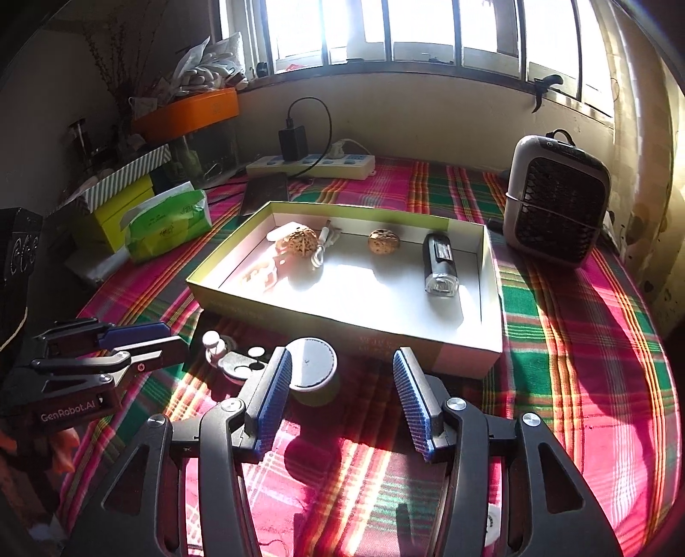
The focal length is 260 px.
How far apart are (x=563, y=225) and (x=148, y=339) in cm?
38.4

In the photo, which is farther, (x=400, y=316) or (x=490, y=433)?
(x=400, y=316)

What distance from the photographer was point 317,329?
0.172m

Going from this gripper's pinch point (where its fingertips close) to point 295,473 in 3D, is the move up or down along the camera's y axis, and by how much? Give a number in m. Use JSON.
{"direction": "down", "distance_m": 0.070}

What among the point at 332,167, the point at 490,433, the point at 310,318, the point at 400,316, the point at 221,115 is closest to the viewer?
the point at 490,433

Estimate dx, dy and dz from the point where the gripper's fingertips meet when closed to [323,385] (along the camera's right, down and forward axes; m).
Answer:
(-0.010, 0.016, 0.005)

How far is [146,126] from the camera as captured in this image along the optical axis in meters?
0.390

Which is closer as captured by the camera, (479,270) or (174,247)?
(479,270)

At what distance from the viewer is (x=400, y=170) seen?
451 millimetres

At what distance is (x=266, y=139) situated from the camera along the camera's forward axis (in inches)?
22.24

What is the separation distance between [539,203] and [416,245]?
142 millimetres

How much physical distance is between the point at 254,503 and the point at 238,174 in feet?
2.008

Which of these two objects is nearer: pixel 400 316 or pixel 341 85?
pixel 400 316

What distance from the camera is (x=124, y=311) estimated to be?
0.234 m

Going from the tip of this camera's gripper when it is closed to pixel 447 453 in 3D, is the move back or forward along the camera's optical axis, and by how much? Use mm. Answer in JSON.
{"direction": "back", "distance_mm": 66}

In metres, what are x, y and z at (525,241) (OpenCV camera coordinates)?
(0.198, -0.049, 0.229)

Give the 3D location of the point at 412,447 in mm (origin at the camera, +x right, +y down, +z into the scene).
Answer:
(42, 93, 130)

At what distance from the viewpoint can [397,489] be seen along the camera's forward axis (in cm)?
11.2

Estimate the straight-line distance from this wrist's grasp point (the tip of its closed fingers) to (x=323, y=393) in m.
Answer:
0.034

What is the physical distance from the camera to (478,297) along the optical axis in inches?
8.08

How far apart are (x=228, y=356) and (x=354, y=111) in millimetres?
531

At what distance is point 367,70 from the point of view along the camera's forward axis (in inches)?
15.82

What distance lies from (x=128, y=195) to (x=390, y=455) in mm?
545

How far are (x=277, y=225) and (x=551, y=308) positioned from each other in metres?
0.317

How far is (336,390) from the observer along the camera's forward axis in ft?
0.513

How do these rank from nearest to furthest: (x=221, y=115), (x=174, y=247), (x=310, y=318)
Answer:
(x=310, y=318)
(x=174, y=247)
(x=221, y=115)

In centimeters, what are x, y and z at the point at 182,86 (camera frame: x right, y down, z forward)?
(-32.0, -40.5, 34.1)
